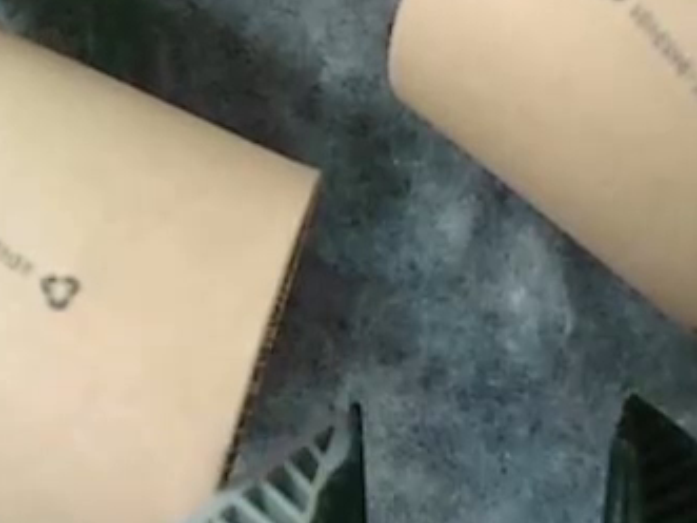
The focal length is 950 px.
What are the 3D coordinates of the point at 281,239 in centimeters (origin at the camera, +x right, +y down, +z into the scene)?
(-0.7, -0.2, 10.4)

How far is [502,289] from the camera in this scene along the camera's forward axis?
0.15 metres

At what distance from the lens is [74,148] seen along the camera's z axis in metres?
0.10

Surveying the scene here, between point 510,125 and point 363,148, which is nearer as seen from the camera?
point 510,125

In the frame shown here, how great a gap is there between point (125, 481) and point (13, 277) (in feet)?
0.07

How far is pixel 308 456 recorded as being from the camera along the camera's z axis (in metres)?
0.12

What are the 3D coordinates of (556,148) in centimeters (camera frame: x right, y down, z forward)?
(2.2, -1.2, 10.2)

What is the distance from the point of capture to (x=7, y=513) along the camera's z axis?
4.03 inches

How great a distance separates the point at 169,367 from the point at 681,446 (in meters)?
0.06

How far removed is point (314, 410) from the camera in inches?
6.02

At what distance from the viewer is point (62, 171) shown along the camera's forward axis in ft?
0.33

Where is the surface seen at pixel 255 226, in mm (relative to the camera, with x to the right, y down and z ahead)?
(-10, -4, 104)

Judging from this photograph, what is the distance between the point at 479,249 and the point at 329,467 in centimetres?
5.2

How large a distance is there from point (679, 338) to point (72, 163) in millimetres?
95

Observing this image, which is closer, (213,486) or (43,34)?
(213,486)

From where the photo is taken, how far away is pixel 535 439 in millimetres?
148

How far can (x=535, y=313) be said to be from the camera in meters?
0.15

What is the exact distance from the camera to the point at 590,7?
9.3 centimetres

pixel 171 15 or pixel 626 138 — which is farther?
pixel 171 15

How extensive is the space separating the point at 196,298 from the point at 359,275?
5.7 cm
